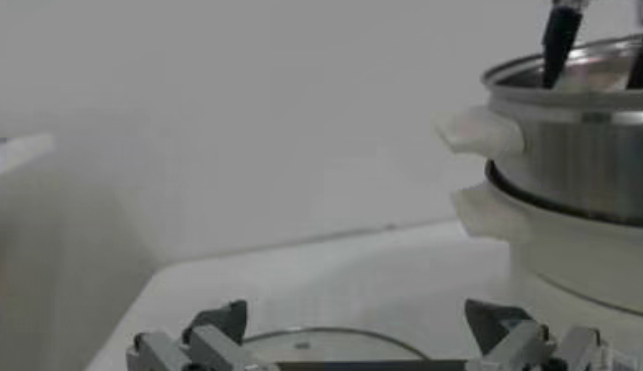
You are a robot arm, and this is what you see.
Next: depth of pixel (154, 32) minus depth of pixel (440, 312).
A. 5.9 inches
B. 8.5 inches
A. 5.9 inches

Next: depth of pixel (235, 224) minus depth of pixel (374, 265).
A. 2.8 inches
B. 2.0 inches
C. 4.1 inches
C. 4.1 inches

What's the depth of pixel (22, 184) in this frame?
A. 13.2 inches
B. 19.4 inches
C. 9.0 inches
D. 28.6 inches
D. 28.6 inches

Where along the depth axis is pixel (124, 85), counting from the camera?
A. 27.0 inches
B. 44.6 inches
A. 27.0 inches

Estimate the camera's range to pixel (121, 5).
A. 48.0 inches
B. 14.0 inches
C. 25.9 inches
C. 25.9 inches

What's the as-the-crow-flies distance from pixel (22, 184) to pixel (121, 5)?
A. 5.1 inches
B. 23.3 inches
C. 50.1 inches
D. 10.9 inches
D. 10.9 inches

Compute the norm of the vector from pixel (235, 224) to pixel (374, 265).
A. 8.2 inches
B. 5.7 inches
A. 8.2 inches

